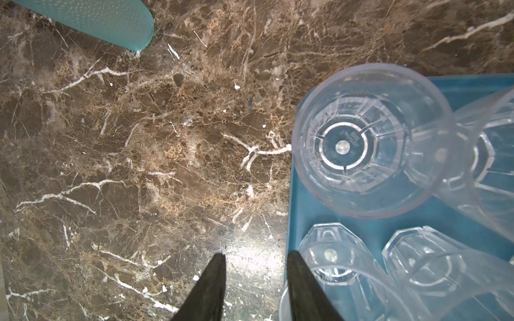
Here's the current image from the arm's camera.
Aiming the tool tip at the frosted tumbler seen at x=373, y=132 without moving forward requires 11.4 centimetres right and 3.2 centimetres up.
The left/right displacement of the blue tray seen at x=463, y=89 relative to the tool tip is 18.2 centimetres right.
The frosted tumbler seen at x=373, y=132 sits 17.6 centimetres from the camera.
In the pointing direction, the distance still to close between the jaws and the blue tray seen at x=463, y=89 is 10.7 centimetres.
